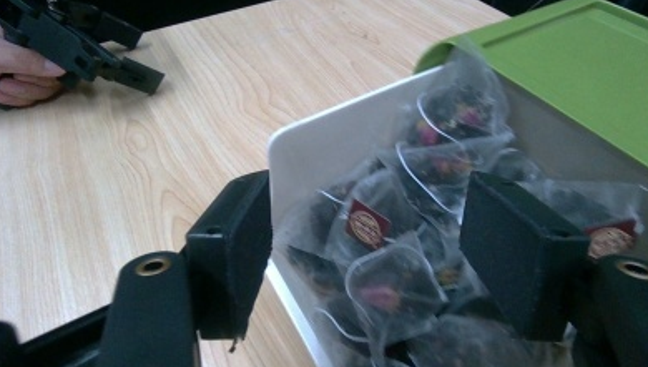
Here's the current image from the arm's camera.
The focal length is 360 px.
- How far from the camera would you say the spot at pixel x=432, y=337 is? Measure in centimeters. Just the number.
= 13.8
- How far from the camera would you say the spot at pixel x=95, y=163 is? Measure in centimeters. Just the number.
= 29.8
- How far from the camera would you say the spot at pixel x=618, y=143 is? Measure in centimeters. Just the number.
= 13.4
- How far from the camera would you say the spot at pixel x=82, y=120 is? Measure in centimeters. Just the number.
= 33.2
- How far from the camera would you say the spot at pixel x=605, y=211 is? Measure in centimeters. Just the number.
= 13.9
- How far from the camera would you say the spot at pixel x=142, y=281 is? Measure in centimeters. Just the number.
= 6.2
